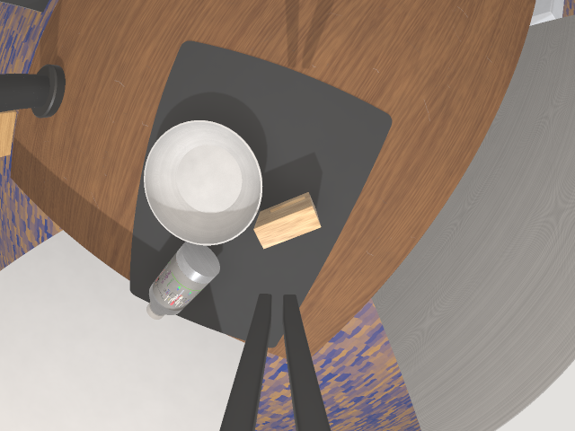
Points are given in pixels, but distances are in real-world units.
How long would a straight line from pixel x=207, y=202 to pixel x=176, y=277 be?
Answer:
3.9 inches.
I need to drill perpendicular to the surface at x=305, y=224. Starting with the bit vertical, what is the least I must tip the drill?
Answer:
0°.
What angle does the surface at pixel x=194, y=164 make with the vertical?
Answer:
90°.
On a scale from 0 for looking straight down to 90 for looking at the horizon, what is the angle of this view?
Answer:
20°.
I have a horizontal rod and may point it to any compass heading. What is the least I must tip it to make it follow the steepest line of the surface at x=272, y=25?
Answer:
0°.
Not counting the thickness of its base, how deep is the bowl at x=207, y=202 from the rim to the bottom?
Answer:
1.3 inches.
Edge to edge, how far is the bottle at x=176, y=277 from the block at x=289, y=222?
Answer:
3.1 inches.
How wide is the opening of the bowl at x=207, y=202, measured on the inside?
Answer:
5.4 inches.
